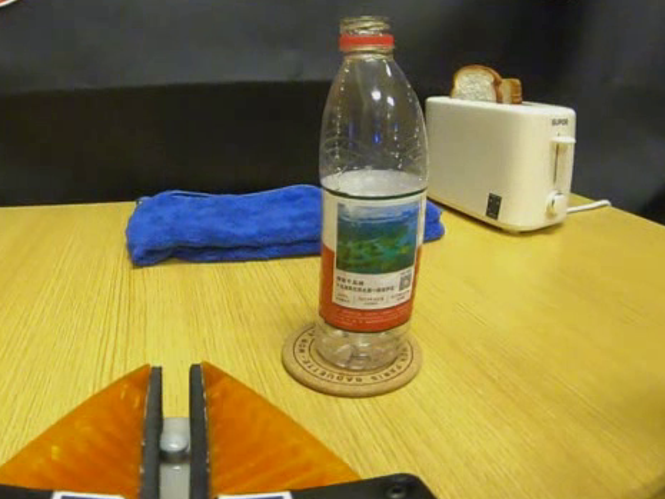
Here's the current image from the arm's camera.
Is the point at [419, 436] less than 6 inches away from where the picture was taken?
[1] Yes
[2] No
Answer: 2
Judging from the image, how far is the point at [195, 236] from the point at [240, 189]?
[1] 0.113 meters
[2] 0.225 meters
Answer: 2
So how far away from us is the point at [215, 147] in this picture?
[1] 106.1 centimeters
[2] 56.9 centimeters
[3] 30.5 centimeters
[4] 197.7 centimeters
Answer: 2
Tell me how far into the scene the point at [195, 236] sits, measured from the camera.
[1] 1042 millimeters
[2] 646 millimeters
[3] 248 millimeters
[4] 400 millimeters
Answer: 4
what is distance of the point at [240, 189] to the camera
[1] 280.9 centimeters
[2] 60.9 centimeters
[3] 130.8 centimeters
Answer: 2
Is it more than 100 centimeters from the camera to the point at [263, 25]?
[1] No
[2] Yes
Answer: 1
